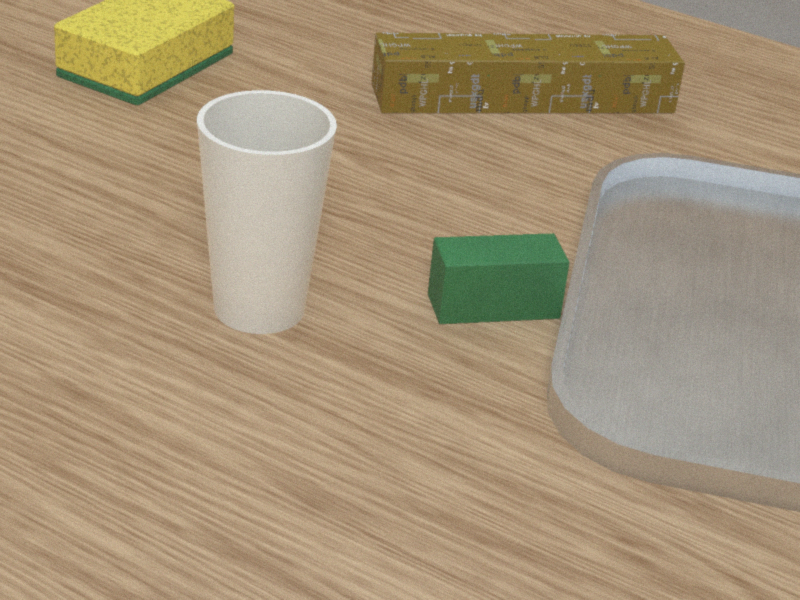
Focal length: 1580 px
Prompt: Estimate the distance between the camera and the box at (497, 278). Report lengths in centimetres. Leave out the unit.
Response: 80.4

Prompt: What distance is the cup at (263, 203) from the camera at? Report lengths in centimetres. Leave out the unit.
Response: 74.3

Prompt: Determine whether the spot at pixel (300, 573) is positioned at a distance of less than 100 cm from the camera. Yes or no?
Response: Yes

Prompt: Give me the range from the camera to the sponge at (142, 45). Report lengths in centimetres. Leave out the unit.
Response: 97.7

Prompt: The cup at (263, 203) from the box at (497, 278), distance? Report lengths in centimetres. Leave out the unit.
Response: 13.3

Prompt: How far back from the lens is the spot at pixel (684, 158)? Report lengths in centimetres. Leave out the unit.
Response: 95.7

